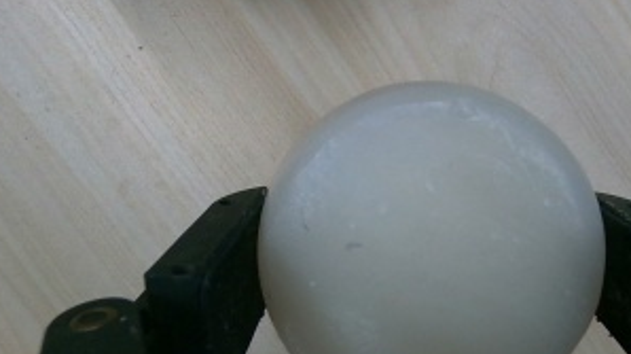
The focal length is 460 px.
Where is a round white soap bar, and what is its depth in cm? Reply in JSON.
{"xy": [430, 236], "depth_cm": 7.7}
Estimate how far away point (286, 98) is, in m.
0.161
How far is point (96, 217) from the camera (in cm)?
16.1
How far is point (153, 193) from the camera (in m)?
0.161
